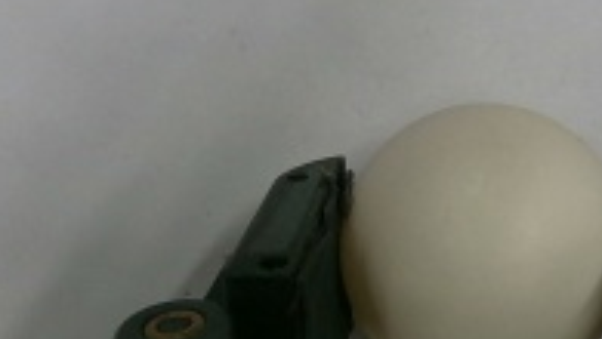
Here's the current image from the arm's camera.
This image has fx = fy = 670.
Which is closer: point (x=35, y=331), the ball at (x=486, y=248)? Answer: ball at (x=486, y=248)
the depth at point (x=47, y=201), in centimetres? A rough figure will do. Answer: 12
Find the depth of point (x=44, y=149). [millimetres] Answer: 124
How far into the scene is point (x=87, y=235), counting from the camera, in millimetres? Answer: 119
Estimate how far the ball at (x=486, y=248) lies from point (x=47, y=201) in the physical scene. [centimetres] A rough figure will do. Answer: 8
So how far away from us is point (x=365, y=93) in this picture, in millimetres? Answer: 123
